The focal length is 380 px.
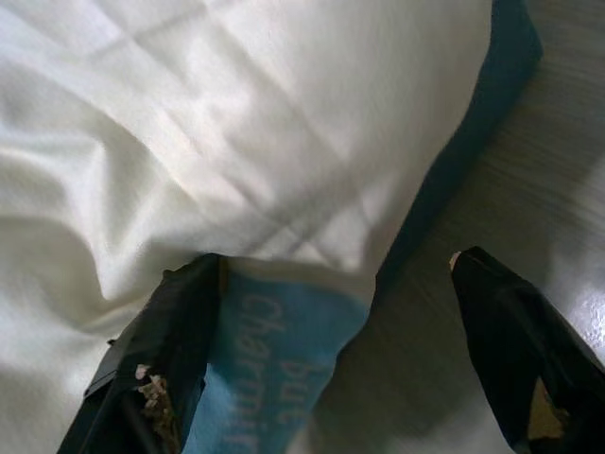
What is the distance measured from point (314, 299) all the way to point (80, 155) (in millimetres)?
72

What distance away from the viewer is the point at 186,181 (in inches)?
3.57

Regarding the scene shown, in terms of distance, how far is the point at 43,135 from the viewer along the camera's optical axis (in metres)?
0.09

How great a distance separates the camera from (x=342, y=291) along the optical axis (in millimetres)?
115

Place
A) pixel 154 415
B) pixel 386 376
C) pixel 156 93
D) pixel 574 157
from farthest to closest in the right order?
pixel 386 376, pixel 574 157, pixel 156 93, pixel 154 415

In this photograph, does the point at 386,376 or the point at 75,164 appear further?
the point at 386,376

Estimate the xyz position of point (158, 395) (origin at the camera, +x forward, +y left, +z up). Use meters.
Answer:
(0.065, 0.025, -0.029)

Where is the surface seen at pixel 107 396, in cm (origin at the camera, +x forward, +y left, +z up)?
(6.2, 3.2, -2.8)

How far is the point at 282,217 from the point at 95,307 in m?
0.05

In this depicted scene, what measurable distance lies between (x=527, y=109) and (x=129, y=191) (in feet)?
1.38

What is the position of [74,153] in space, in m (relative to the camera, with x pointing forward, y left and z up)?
(0.091, 0.054, 0.016)

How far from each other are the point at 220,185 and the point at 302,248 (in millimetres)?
26

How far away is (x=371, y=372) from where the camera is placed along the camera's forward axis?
1.519 ft

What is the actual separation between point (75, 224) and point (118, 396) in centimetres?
5.2

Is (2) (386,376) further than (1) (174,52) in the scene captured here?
Yes

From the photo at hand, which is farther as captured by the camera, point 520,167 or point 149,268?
point 520,167

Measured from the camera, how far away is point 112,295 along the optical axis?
9.8 cm

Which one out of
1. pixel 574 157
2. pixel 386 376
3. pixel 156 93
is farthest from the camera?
pixel 386 376

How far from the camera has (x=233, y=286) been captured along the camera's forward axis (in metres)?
0.10

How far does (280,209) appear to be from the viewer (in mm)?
99

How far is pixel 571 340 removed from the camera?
0.07m

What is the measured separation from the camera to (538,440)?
6.9cm

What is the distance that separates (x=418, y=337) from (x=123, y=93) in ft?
1.34
